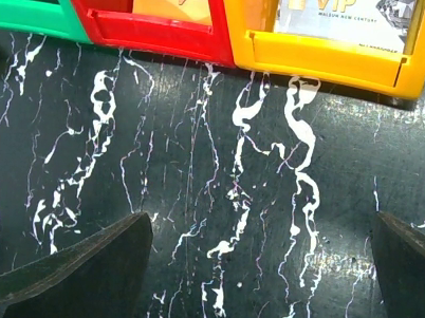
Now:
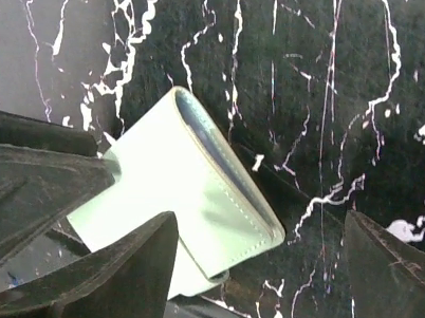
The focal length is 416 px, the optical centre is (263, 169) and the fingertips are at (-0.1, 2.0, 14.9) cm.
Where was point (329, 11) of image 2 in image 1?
[190, 143]
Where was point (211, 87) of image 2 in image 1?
[134, 178]
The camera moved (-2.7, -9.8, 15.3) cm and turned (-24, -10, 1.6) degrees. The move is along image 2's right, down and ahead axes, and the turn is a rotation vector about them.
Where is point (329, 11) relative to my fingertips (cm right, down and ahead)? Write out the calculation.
Match in image 1: (190, 143)
Lens distortion: small
With the camera's turn undone = (190, 143) rotated by (24, 10, -1.6) degrees = (257, -45)
Shift in x = 257 − 329 = -72 px
Pixels from centre = 257 − 263 = -6 px
Depth = (focal length × move right − pixels from centre × move ahead) / shift = (416 × (-2.7) − (-6) × 15.3) / (-72) = (-1123.2 − (-91.8)) / (-72) = -1031.4 / (-72) = 14.3 cm
Right of the camera = (x − centre x) × depth / focal length = (329 − 263) × 14.3 / 416 = 2.3 cm
Down from the camera = (y − centre y) × depth / focal length = (11 − 169) × 14.3 / 416 = -5.4 cm
From the fingertips = (right, down, depth) − fingertips = (2.3, -5.4, 14.3) − (-0.1, 2.0, 14.9) = (2.4, -7.4, -0.6) cm
Would the fingertips close on that exact spot? no
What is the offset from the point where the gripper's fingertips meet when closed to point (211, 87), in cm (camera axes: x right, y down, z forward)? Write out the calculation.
Match in image 1: (134, 178)
Lens distortion: small
With the camera's turn undone = (134, 178) rotated by (24, 10, -1.6) degrees = (202, 0)
Shift in y = 0 − 87 = -87 px
Pixels from centre = 0 − 169 = -169 px
Depth = (focal length × move down − pixels from centre × move ahead) / shift = (416 × (-9.8) − (-169) × 15.3) / (-87) = (-4076.8 − (-2585.7)) / (-87) = -1491.1 / (-87) = 17.1 cm
Right of the camera = (x − centre x) × depth / focal length = (211 − 263) × 17.1 / 416 = -2.1 cm
Down from the camera = (y − centre y) × depth / focal length = (87 − 169) × 17.1 / 416 = -3.4 cm
From the fingertips = (right, down, depth) − fingertips = (-2.1, -3.4, 17.1) − (-0.1, 2.0, 14.9) = (-2.0, -5.4, 2.2) cm
Would the fingertips close on that exact spot? no
